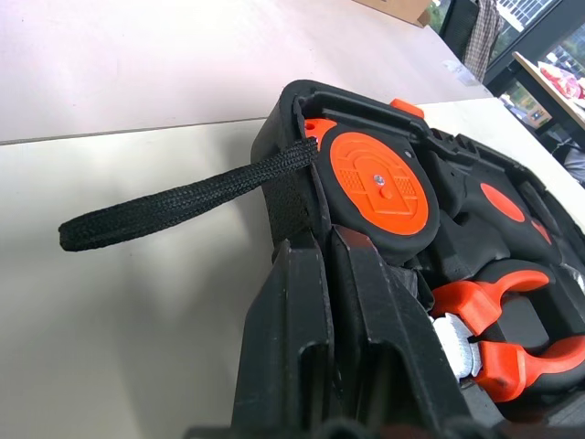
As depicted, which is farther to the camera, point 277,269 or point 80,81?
point 80,81

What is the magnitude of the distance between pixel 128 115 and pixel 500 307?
0.147 meters

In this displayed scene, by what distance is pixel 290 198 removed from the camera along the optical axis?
108 millimetres

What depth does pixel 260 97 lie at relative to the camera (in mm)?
187

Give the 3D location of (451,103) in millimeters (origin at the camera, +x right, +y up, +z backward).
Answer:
(174, 131, -392)

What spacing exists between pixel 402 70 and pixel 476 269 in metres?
0.294

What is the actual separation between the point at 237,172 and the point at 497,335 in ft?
0.330

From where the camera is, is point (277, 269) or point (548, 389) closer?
point (277, 269)

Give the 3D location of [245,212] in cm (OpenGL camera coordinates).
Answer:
(-1.8, 0.4, -13.6)

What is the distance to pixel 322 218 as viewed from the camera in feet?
0.317

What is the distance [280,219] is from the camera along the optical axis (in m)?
0.115

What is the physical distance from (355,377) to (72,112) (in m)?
0.119

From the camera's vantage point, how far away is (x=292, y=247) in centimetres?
8.2

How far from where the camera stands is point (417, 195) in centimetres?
12.9

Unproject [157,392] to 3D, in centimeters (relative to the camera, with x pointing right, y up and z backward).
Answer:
(-3.3, -4.2, -8.7)

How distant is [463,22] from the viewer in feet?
3.134

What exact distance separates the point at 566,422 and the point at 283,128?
125 mm

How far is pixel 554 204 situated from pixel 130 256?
228 mm

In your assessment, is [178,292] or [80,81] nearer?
[178,292]

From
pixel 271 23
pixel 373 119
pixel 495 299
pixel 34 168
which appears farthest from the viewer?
pixel 271 23

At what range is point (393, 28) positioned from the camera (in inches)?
17.43

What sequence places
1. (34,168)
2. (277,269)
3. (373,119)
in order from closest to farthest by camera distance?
(277,269) → (34,168) → (373,119)

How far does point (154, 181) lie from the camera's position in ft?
0.392
